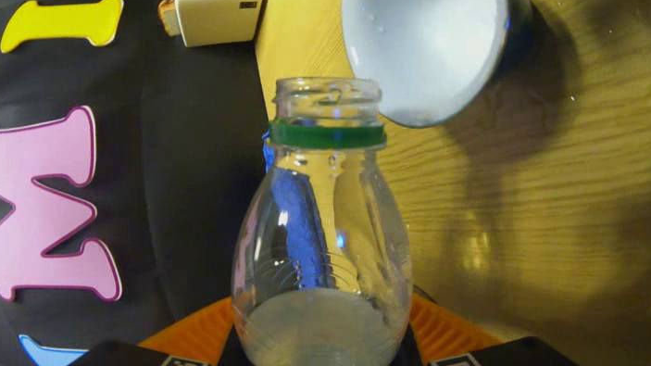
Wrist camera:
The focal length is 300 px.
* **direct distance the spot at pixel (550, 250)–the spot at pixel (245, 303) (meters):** 0.120
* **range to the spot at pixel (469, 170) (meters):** 0.131
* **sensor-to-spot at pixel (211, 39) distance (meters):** 0.415
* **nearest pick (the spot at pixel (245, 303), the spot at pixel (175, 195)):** spot at pixel (245, 303)
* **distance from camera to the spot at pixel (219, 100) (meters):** 0.441
